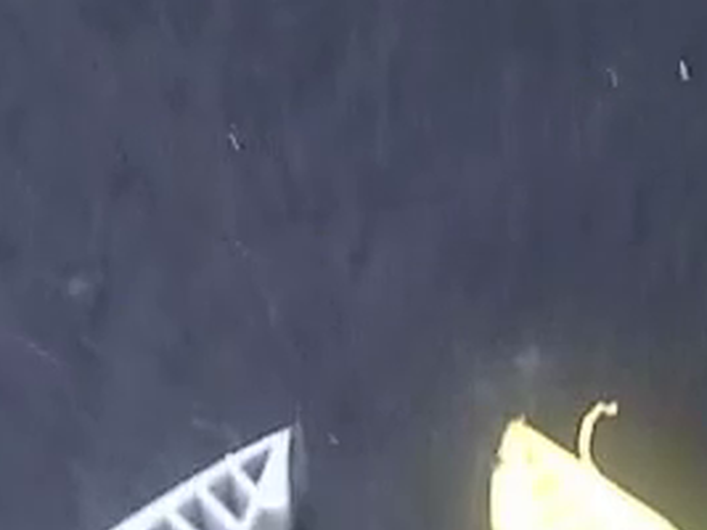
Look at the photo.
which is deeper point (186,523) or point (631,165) point (631,165)
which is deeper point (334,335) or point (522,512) point (334,335)
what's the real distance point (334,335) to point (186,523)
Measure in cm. 7.0
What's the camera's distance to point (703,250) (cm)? 17.8
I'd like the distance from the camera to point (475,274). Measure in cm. 17.9
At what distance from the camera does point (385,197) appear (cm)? 18.5
